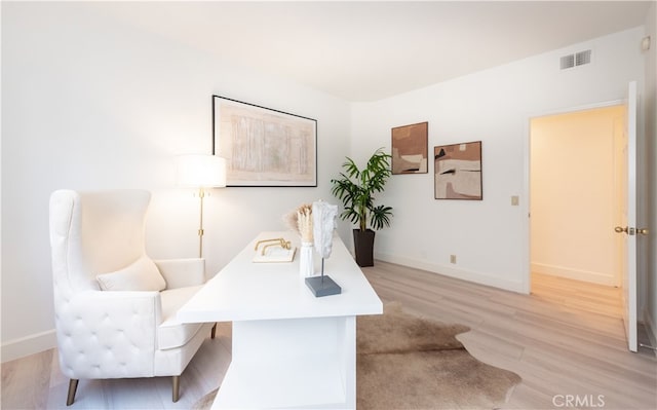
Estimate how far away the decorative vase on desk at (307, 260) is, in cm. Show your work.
Opposite edges: (307, 242), (306, 277)
Real size ~ 16.0 cm
Apparent size = sqrt((307 - 306)**2 + (277 - 242)**2) = 35 px
Focal length ~ 270 px
Distance = focal length * real size / apparent size = 270 * 16.0 / 35 = 123.4 cm
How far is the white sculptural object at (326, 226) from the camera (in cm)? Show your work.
Opposite edges: (325, 201), (325, 258)
Real size ~ 23.6 cm
Apparent size = 258 - 201 = 57 px
Distance = focal length * real size / apparent size = 270 * 23.6 / 57 = 111.8 cm
